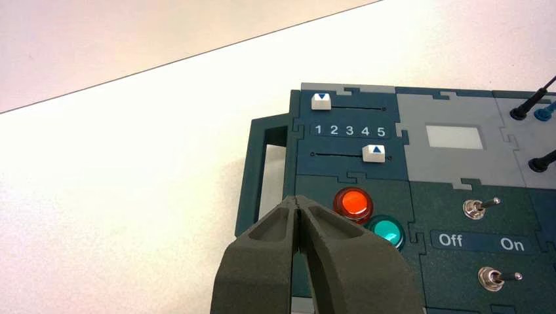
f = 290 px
I want to know how far the red button near (353, 203) is from the camera.
1: 0.233 metres
2: 0.503 metres

1

What is the distance between the camera and point (471, 167)?
1: 0.177 metres
2: 0.254 metres
3: 0.124 metres
4: 0.086 metres

2

For this photo, is point (397, 66) or point (351, 87) closer to the camera?
1: point (351, 87)
2: point (397, 66)

1

How far does point (425, 140) lie from the point of view of this shot?
1: 0.268 metres
2: 0.441 metres
3: 0.725 metres

1

Depth reading at point (252, 142)?
1: 0.059 metres
2: 0.127 metres
3: 0.586 metres
4: 0.273 metres

4

